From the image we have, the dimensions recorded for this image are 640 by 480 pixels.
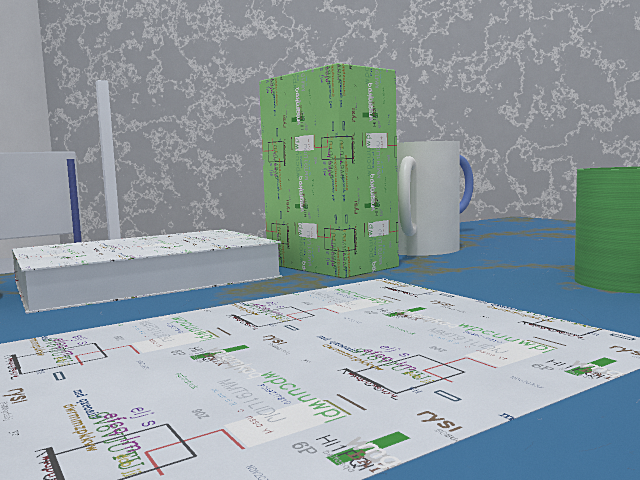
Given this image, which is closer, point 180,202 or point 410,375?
point 410,375

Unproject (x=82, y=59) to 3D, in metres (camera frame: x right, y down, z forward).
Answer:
(-1.750, -1.330, 4.258)

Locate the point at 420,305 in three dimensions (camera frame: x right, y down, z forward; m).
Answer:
(0.060, 0.039, 0.342)

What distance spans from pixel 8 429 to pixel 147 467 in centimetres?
6.2

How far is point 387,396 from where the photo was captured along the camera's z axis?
211 mm

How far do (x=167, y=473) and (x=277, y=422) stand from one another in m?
0.042

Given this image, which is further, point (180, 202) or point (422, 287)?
point (180, 202)

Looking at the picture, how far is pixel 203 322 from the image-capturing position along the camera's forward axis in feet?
1.054

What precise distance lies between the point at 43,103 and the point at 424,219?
14.747 feet

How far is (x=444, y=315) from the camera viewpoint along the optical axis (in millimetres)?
319

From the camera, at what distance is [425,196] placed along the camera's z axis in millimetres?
517

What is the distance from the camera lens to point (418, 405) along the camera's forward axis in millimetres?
203

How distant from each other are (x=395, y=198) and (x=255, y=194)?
370.2 cm

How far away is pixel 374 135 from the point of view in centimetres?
44.1

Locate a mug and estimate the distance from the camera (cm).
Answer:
[428, 197], 51.7 cm

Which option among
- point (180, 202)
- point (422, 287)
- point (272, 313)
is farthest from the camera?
point (180, 202)

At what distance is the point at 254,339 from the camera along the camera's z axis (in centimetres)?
28.7

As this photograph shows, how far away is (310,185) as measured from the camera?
0.448 m
